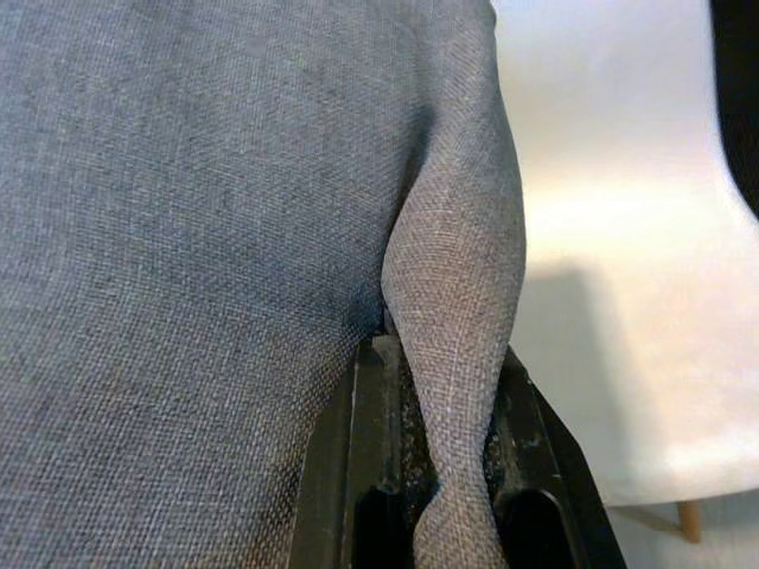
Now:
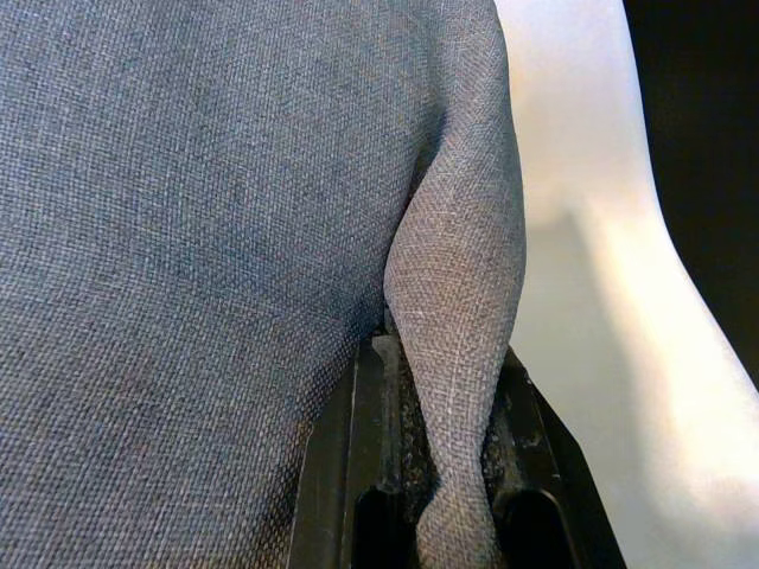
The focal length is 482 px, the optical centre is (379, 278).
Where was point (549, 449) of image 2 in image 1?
on the gripper
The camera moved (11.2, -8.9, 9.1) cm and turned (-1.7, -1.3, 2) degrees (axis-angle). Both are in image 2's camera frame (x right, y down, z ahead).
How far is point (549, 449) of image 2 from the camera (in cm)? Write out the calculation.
Match in image 1: it moves with the camera, so can't triangulate
Depth ≈ 6.5 cm
